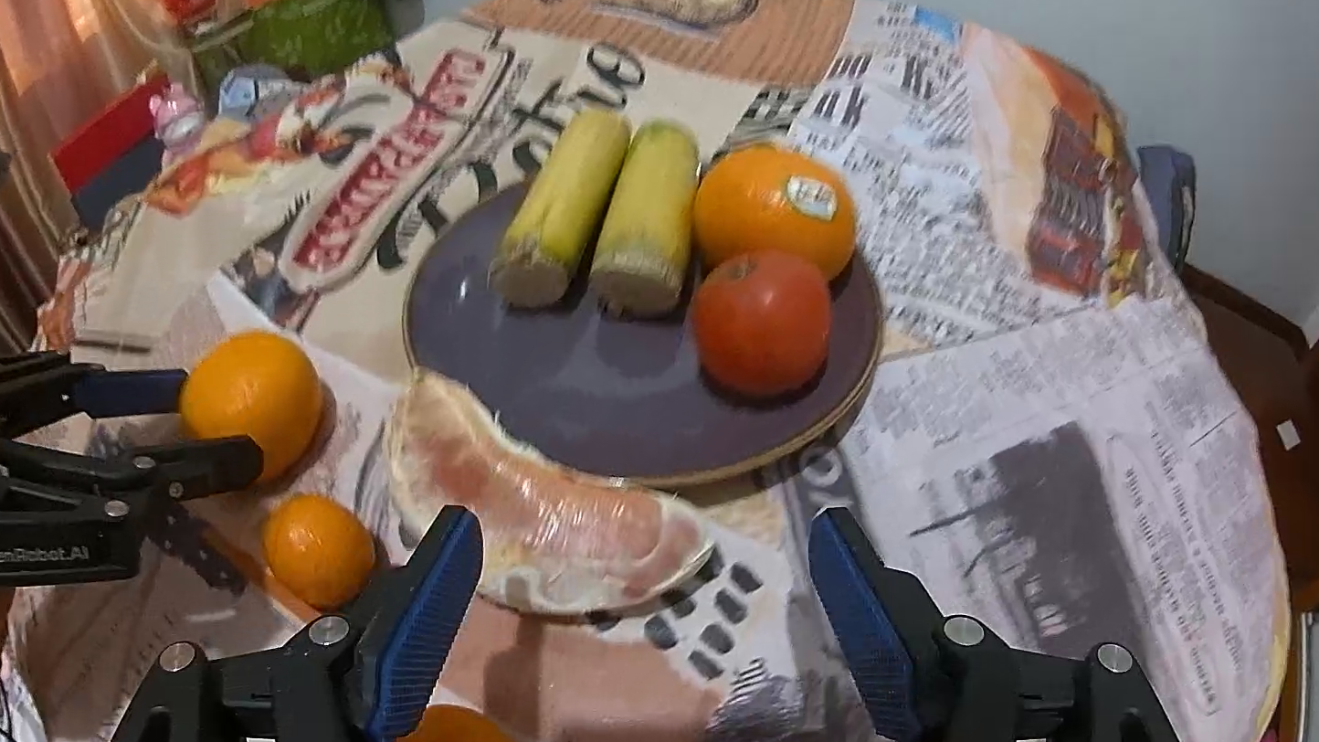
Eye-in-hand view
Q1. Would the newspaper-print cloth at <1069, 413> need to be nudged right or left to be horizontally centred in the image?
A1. left

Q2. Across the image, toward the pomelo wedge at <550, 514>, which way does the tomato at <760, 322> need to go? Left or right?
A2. left

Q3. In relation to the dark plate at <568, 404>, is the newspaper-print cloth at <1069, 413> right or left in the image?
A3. right

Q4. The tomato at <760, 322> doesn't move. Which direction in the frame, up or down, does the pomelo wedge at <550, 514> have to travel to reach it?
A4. up

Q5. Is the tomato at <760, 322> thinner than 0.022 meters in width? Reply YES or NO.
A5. NO.

